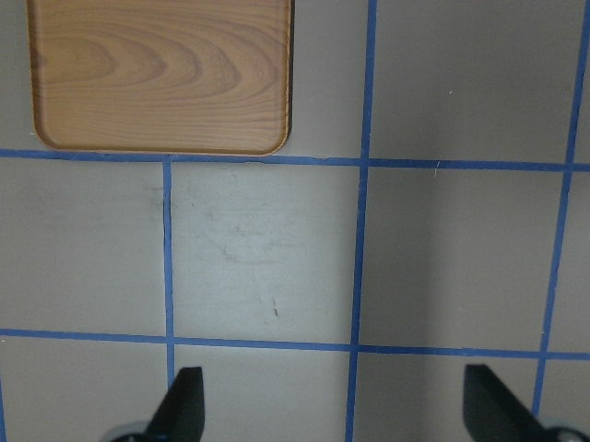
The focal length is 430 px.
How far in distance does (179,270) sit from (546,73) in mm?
499

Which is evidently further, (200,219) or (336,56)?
(200,219)

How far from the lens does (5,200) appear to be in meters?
0.538

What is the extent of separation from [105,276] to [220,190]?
7.47 inches

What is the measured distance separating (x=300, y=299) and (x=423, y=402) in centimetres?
21.3

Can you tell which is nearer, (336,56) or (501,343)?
(336,56)

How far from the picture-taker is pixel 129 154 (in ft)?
1.714

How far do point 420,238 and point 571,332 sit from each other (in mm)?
229

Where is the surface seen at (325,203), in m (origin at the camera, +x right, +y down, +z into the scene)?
(0.033, -0.020, 0.523)

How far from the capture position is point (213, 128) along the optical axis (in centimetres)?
51.3

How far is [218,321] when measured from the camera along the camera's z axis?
55.3 cm

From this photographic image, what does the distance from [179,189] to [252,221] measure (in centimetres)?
9.8

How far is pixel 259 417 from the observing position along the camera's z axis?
1.878 feet

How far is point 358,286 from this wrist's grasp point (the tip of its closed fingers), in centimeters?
38.4

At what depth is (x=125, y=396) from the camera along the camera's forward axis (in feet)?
1.886

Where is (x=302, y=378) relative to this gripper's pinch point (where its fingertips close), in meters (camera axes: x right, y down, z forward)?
(-0.007, 0.151, 0.401)

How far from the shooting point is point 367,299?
54.1 centimetres

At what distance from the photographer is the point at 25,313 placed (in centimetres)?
56.1

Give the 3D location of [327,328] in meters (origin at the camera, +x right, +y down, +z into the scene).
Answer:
(0.037, 0.139, 0.549)

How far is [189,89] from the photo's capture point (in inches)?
19.93

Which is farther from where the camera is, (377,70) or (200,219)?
(200,219)

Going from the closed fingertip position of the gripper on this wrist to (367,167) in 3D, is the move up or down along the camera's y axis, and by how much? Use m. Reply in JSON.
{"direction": "up", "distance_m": 0.123}

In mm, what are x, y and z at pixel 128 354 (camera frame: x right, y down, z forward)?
(-226, 179, 565)

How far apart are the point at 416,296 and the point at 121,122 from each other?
1.385 ft

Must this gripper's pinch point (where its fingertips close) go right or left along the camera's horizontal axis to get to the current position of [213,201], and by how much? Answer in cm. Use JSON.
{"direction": "left", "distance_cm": 11.8}
